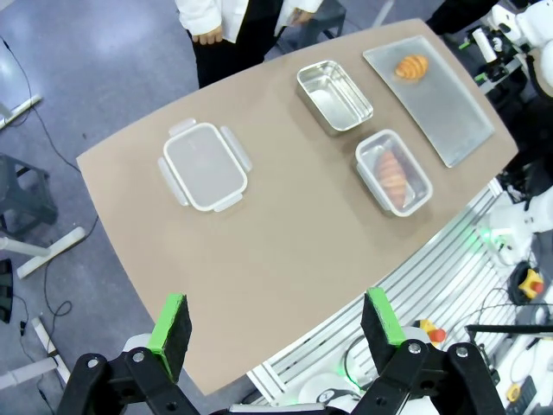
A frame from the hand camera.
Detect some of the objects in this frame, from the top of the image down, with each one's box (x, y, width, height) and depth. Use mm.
gray plastic stool: [277, 0, 69, 53]; 1438 mm
silver metal tray: [363, 36, 131, 131]; 812 mm
croissant: [395, 54, 34, 26]; 786 mm
metal container: [296, 61, 77, 75]; 757 mm
clear plastic lid: [163, 123, 84, 88]; 657 mm
metal container: [356, 130, 77, 87]; 726 mm
croissant: [377, 150, 30, 58]; 683 mm
gray plastic stool: [0, 153, 58, 86]; 1216 mm
red emergency stop button: [531, 282, 13, 12]; 817 mm
red emergency stop button: [428, 329, 18, 13]; 697 mm

